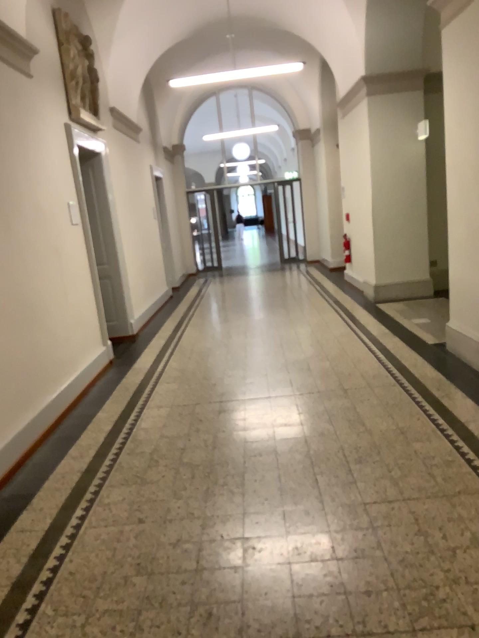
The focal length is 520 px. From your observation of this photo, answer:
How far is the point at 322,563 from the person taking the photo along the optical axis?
7.23 ft

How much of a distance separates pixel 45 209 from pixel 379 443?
3.26 meters

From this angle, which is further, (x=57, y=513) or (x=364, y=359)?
(x=364, y=359)

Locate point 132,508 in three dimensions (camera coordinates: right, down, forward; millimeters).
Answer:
(-572, 1012, 2768)

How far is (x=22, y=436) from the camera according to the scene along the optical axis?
353 cm

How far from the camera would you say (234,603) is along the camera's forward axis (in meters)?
2.03

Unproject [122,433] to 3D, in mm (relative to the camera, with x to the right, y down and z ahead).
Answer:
(-847, 836, 3754)

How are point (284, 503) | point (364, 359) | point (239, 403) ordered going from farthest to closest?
point (364, 359) > point (239, 403) > point (284, 503)

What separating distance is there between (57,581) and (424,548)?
158 centimetres

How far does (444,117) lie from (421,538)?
139 inches

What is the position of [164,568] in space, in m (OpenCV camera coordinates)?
(-0.33, 1.09, 2.27)

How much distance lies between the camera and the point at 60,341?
4.43 meters

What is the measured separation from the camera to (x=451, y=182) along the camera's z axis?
438 cm

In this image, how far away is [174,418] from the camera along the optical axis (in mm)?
3926

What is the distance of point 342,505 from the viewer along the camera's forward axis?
2.60 meters

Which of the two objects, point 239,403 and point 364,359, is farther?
point 364,359

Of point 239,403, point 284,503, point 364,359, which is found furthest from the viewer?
point 364,359

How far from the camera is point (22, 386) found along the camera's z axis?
3697 mm

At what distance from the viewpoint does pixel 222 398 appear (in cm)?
424

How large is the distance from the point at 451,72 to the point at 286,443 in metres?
3.18

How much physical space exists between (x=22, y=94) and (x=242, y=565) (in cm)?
377

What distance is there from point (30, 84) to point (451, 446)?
412cm
